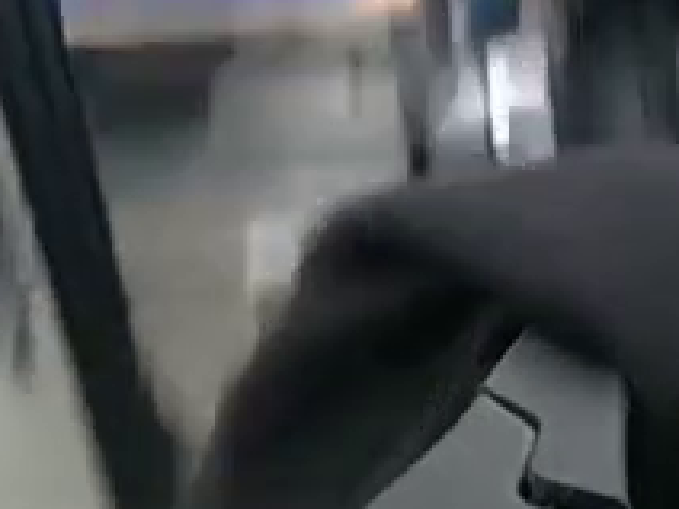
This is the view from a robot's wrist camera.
Give the depth of the spot at (x=357, y=318) relative to the camera. In cm, please. A rough figure will do.
Answer:
About 11 cm.
Which object lies further away from the lens, the spot at (x=152, y=440) or the spot at (x=651, y=257)?
Answer:
The spot at (x=152, y=440).
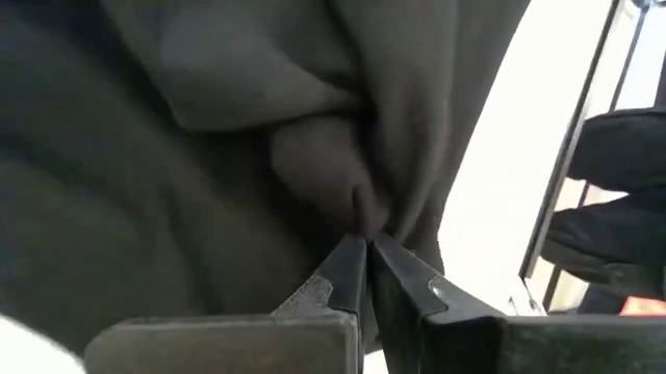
Give the depth of the spot at (x=114, y=181) relative to the camera. In cm, please. A rough figure will do.
Answer:
About 12 cm.
Which object lies further away from the lens, the spot at (x=160, y=193) or the spot at (x=484, y=142)?
Answer:
The spot at (x=484, y=142).
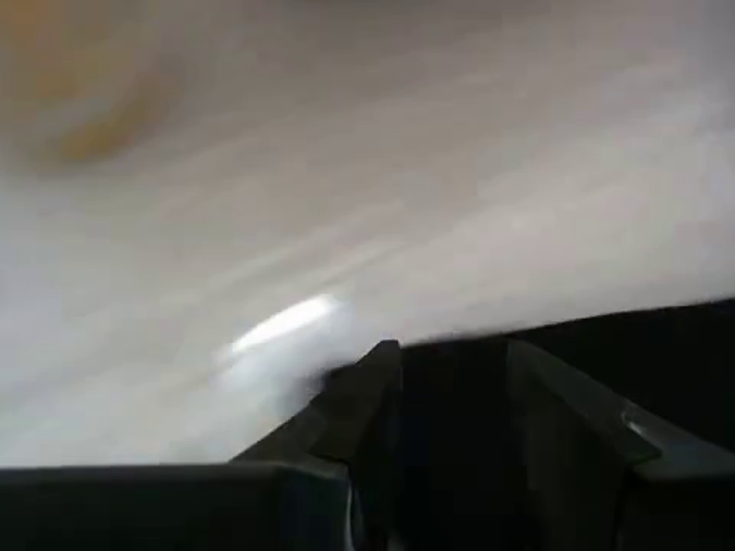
Give the depth of the spot at (x=565, y=355) relative to the camera. In cm, please. A rough figure will do.
Answer:
About 22 cm.
Which object lies further away from the lens, the spot at (x=244, y=440) or the spot at (x=429, y=135)?
Answer:
The spot at (x=429, y=135).
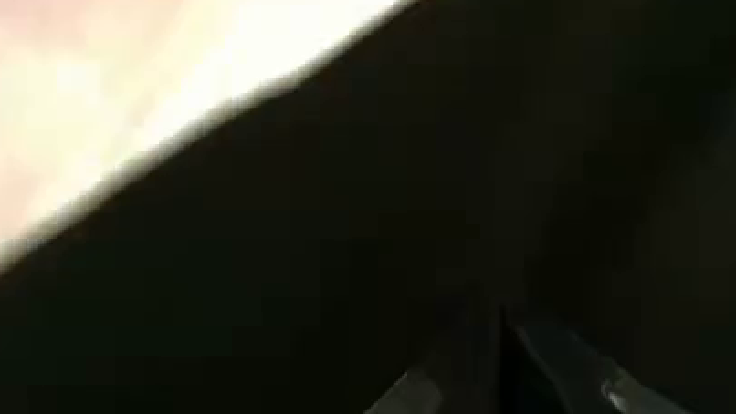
Give the depth of the spot at (x=499, y=22) relative to the camera. In cm, please. A rough figure will do.
Answer:
About 16 cm.
